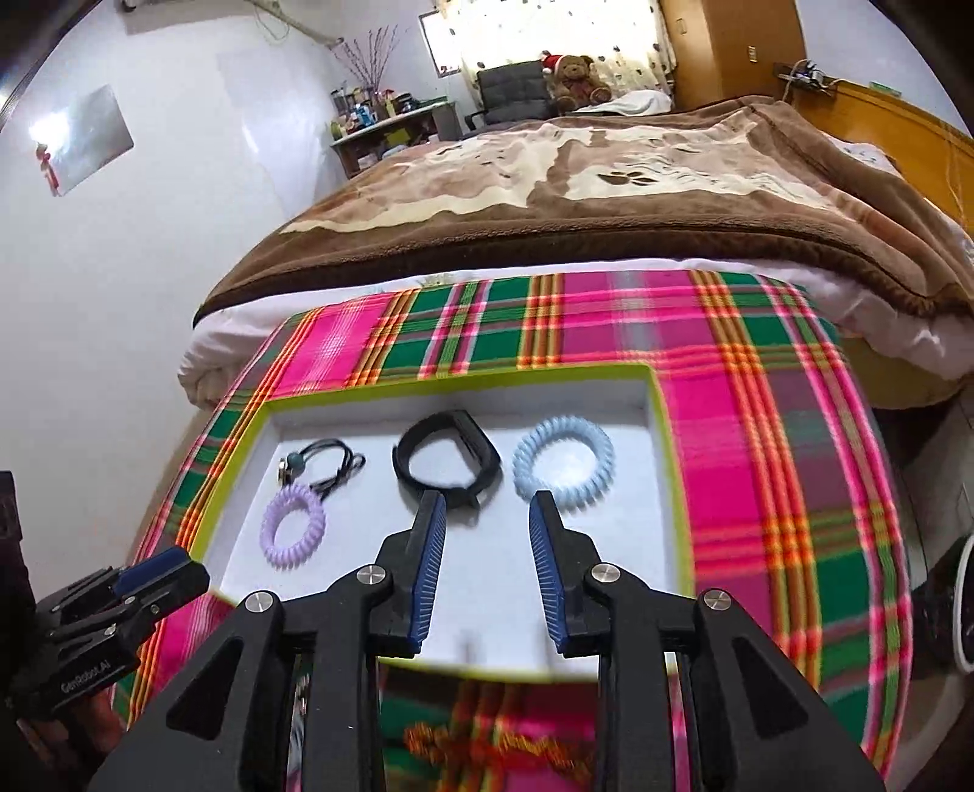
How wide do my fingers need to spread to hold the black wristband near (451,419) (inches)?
1.9 inches.
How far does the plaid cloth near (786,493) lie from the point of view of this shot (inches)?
5.7 inches.
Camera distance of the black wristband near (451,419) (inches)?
8.7 inches.
